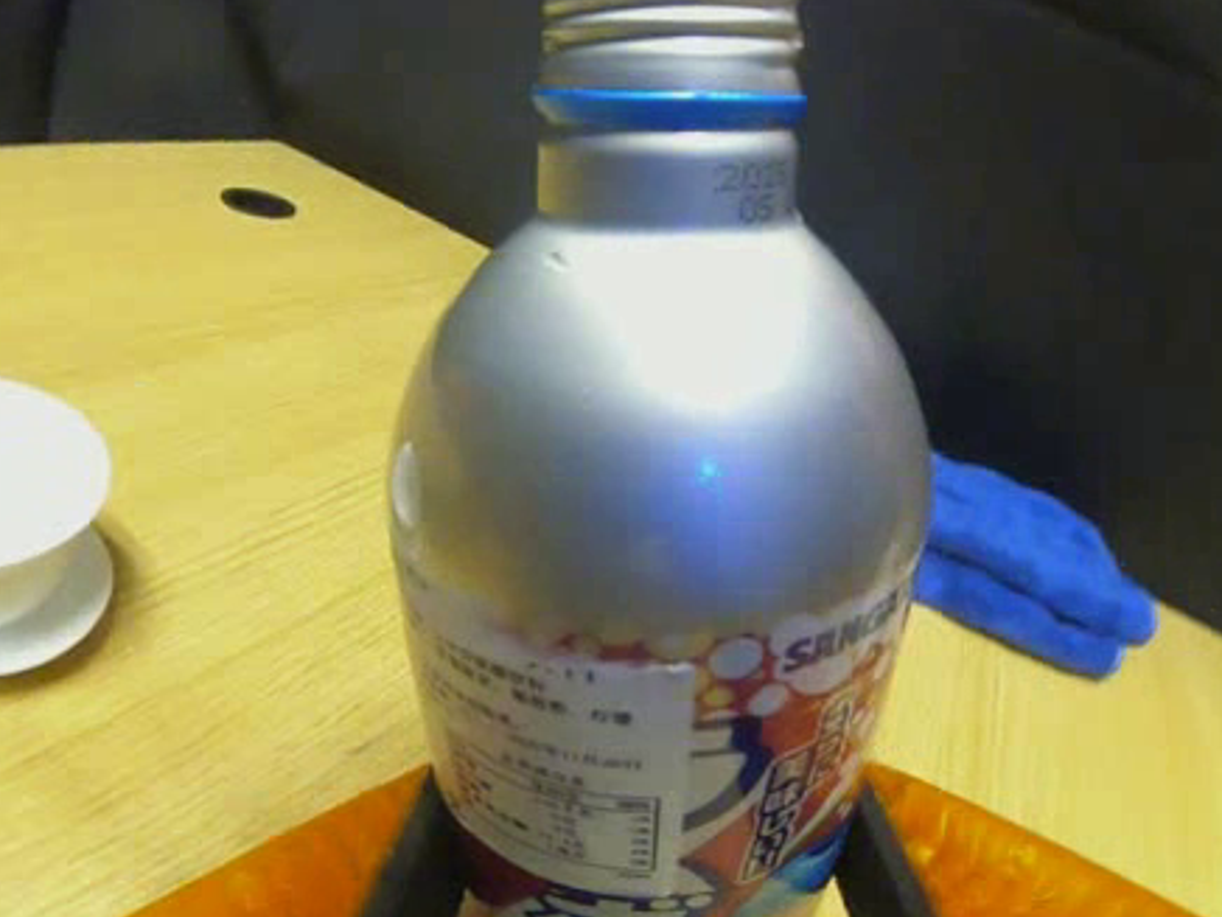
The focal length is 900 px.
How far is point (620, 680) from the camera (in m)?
0.078
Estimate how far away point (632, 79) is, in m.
0.076
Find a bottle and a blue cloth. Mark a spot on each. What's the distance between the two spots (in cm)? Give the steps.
Bottle: pixel (660, 458), depth: about 7.4 cm
Blue cloth: pixel (1021, 579), depth: about 37.2 cm
Offset in the image plane: about 19.3 cm
Depth offset = 37.2 - 7.4 = 29.8 cm
Distance = sqrt(offset in the image plane^2 + depth offset^2) = sqrt(19.3^2 + 29.8^2) = 35.5 cm
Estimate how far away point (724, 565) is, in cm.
7.4
